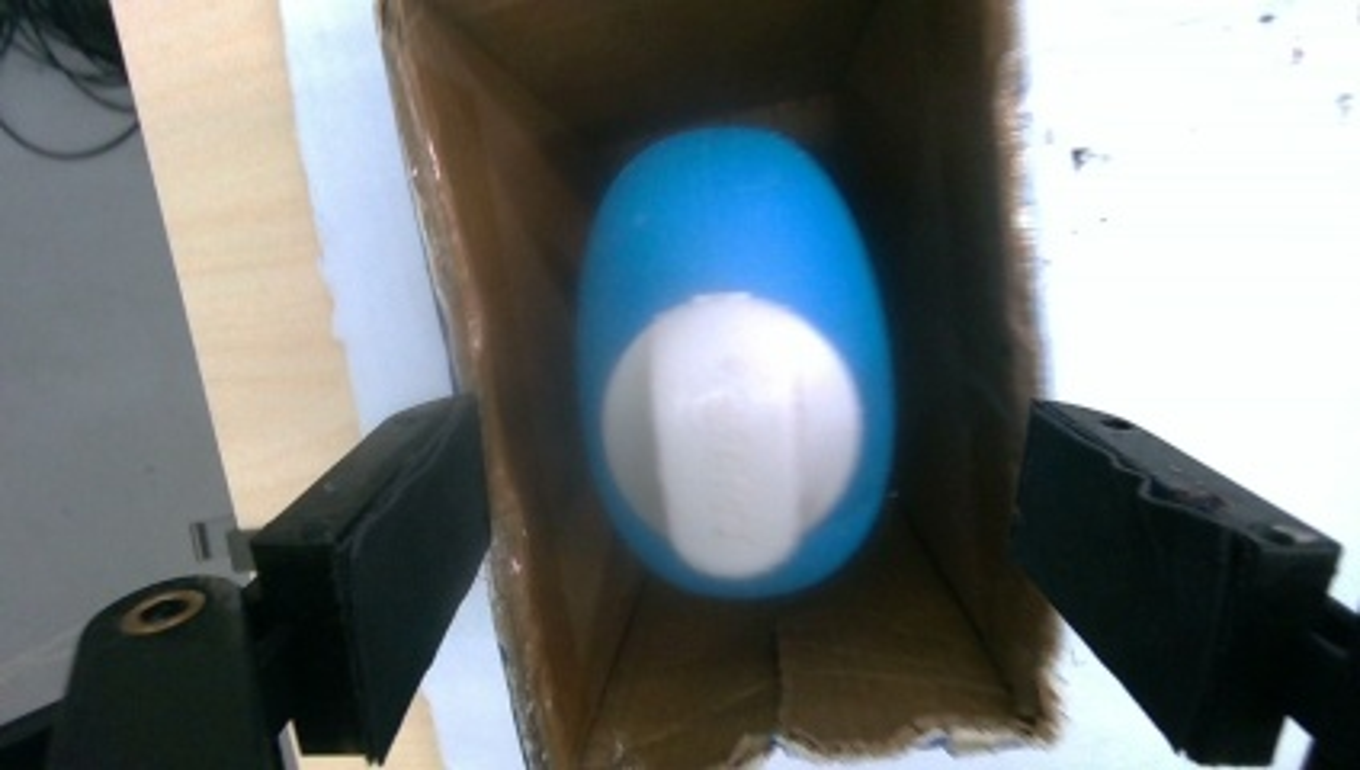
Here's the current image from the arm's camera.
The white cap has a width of 1.2 inches.
